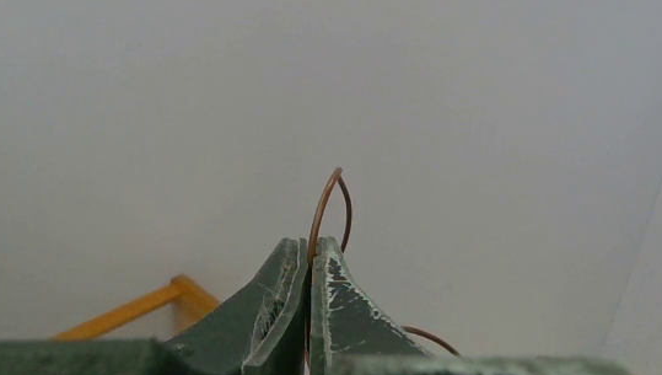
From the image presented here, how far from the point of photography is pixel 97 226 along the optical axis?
1.994 feet

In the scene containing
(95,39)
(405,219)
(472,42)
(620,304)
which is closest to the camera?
(95,39)

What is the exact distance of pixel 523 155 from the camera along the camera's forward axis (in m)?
0.722

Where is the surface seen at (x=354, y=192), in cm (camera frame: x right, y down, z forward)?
(3.0, 0.6, 67.6)

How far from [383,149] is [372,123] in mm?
40

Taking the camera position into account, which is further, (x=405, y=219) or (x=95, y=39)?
(x=405, y=219)

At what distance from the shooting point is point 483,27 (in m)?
0.619

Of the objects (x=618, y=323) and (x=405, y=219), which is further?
(x=618, y=323)

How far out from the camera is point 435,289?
2.594 ft

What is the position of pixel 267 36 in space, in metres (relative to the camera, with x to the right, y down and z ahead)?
(-0.068, -0.162, 0.558)

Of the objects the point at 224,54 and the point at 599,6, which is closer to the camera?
the point at 224,54

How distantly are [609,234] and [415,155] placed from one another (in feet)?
1.289

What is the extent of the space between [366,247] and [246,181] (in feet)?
0.644

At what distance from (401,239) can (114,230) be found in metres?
0.366

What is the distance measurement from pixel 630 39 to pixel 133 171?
2.141ft

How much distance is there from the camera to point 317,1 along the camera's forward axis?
55.5 cm

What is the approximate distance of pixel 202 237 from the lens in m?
0.648

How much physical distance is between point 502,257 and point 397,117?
11.94 inches

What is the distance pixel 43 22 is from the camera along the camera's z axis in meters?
0.500

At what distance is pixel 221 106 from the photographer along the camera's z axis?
0.580 meters

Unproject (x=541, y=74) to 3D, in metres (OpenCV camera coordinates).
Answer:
(0.272, -0.147, 0.672)

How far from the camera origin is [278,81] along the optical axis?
1.915 feet

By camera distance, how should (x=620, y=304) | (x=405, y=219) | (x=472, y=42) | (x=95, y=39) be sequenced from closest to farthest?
1. (x=95, y=39)
2. (x=472, y=42)
3. (x=405, y=219)
4. (x=620, y=304)
